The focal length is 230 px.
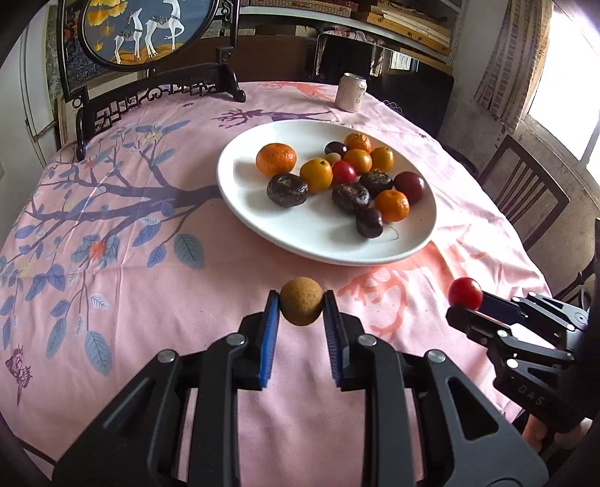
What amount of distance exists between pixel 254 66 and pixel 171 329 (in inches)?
46.82

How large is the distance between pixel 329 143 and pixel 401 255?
0.19 metres

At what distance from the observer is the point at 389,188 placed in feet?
0.83

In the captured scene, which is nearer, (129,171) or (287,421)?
(287,421)

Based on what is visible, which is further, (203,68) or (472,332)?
(203,68)

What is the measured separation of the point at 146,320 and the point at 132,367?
0.04m

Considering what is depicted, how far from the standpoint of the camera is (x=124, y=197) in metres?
0.22

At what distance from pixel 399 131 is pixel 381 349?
48.2cm

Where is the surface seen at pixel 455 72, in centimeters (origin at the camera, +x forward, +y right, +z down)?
(100.8, 107.8, -114.5)

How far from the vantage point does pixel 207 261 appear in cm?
18.9

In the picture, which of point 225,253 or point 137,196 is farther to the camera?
point 137,196

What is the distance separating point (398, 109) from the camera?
113.7 cm

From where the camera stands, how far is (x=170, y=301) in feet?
0.52

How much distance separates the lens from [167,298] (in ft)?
0.53

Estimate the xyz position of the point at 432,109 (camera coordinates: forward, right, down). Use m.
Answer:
(1.154, 0.867, -0.841)

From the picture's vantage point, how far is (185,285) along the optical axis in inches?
6.73

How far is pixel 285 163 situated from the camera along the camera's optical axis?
0.786 feet
